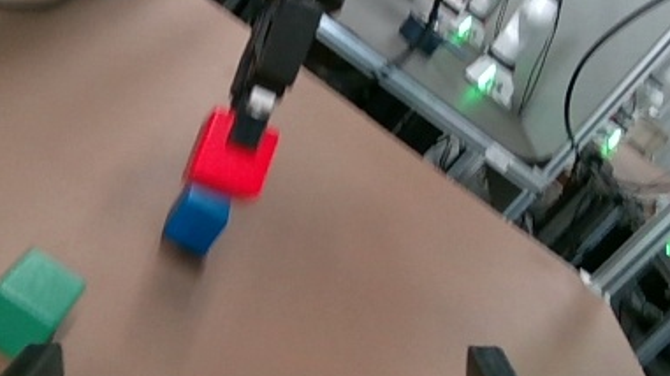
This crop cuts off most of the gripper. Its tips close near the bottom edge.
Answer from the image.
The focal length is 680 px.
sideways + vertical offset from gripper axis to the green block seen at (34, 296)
left by 0.187 meters, down by 0.103 meters

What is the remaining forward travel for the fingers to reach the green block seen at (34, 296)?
0.308 meters

